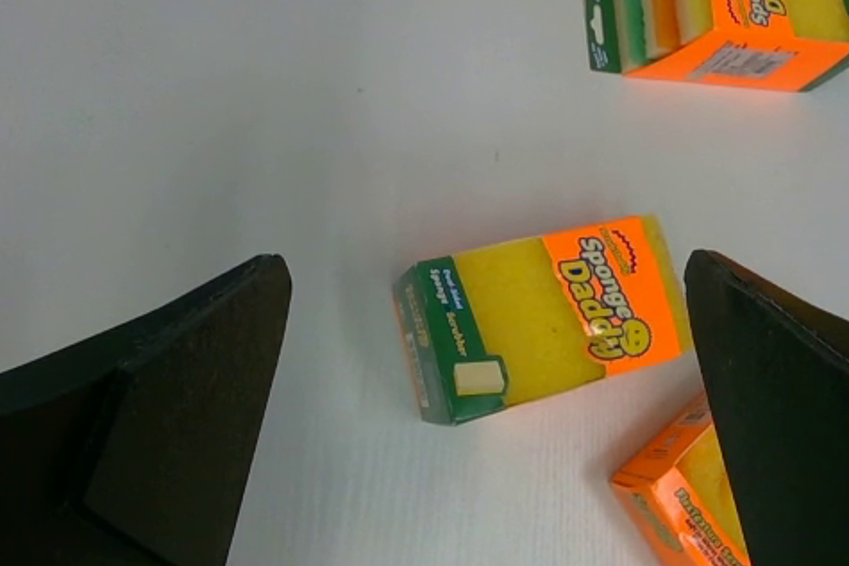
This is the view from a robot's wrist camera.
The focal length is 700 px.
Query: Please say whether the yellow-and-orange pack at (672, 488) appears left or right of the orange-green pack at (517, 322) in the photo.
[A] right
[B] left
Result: A
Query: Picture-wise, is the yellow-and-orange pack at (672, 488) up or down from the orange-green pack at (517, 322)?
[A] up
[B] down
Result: B
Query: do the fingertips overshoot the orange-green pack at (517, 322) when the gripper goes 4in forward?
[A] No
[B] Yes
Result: B
